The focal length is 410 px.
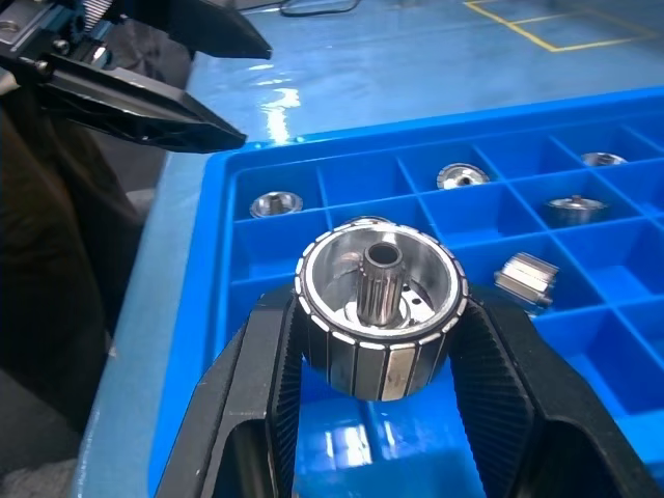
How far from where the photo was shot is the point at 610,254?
0.683ft

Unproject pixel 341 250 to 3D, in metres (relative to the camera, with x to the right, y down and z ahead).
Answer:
(0.004, 0.001, 0.096)

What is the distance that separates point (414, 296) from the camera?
0.09m

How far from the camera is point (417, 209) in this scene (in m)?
0.21

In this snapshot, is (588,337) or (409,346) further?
(588,337)

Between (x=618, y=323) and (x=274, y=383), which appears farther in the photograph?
(x=618, y=323)

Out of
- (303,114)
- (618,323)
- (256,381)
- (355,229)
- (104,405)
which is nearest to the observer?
(256,381)

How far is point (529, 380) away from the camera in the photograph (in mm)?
63

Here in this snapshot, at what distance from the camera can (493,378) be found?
71 millimetres

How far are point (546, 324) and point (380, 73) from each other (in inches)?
16.70

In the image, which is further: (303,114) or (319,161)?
(303,114)

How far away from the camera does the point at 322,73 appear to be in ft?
1.71

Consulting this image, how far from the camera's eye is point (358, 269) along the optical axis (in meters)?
0.09

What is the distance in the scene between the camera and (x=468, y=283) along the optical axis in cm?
8.8

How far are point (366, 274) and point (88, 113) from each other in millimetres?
123

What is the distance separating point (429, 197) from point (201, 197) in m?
0.12

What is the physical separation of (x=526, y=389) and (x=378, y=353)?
25mm

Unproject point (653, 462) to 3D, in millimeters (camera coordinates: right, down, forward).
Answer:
(92, 61, 113)

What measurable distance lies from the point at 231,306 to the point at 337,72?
0.43m

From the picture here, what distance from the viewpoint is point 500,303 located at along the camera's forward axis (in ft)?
0.26

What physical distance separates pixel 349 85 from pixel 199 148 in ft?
1.21

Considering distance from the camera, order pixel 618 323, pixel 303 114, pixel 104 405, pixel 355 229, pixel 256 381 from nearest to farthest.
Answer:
pixel 256 381, pixel 355 229, pixel 618 323, pixel 104 405, pixel 303 114

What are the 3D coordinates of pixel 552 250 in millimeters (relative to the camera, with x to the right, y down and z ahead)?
(108, 2, 193)
